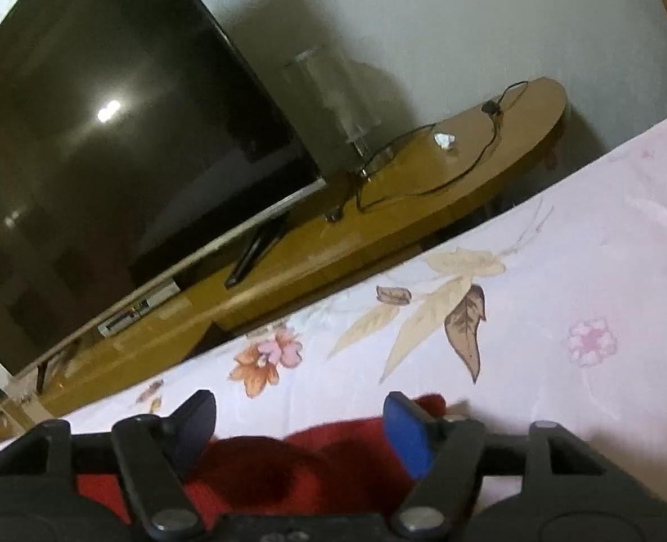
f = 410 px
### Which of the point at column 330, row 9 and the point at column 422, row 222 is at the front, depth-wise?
The point at column 422, row 222.

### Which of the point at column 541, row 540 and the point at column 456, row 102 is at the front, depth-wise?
The point at column 541, row 540.

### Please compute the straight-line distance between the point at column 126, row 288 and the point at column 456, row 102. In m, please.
0.865m.

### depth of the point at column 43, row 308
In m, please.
0.903m.

